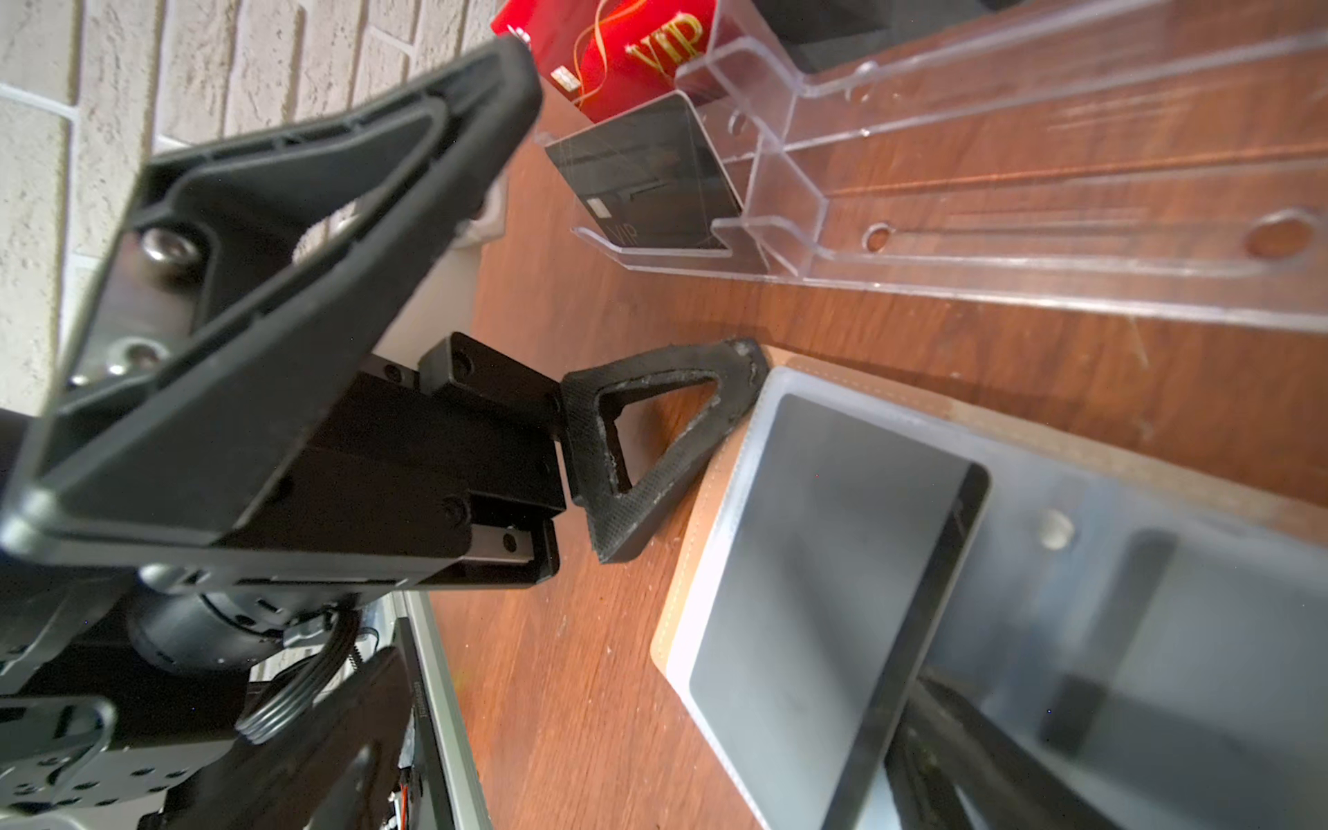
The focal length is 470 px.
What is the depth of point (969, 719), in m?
0.07
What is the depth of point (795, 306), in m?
0.14
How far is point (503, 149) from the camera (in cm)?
6.0
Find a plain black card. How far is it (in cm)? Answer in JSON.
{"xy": [643, 171], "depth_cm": 14.6}
